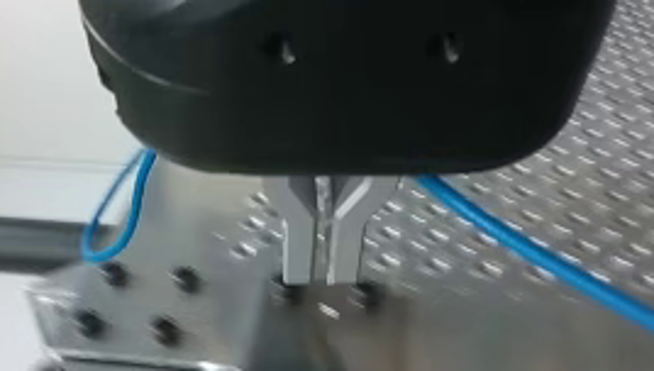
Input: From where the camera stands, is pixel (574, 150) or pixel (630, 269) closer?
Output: Going with pixel (630, 269).
